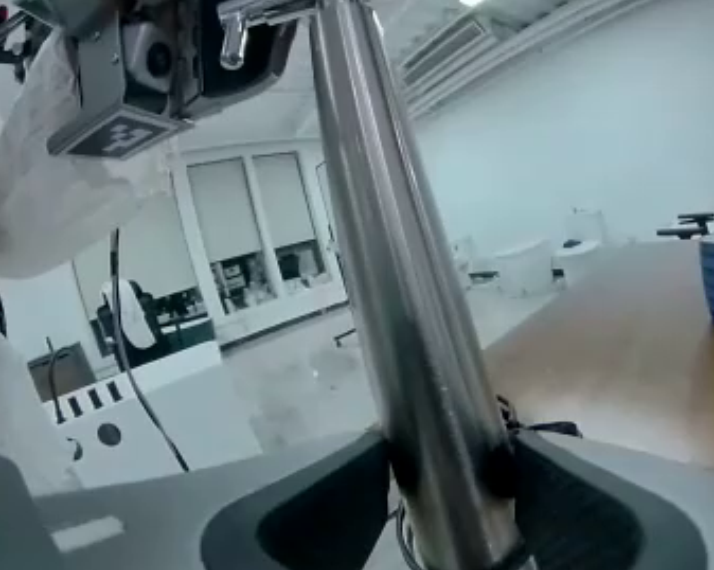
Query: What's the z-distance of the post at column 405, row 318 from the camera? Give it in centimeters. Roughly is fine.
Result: Approximately 9 cm.
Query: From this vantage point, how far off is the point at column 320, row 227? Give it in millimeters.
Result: Maybe 4819 mm.
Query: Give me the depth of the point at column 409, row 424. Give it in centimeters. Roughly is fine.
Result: 9 cm or so.
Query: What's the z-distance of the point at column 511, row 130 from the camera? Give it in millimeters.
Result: Somewhere near 2903 mm.
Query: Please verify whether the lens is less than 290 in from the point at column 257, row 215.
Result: yep
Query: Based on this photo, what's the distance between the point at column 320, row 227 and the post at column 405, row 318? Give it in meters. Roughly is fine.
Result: It's about 4.84 m.
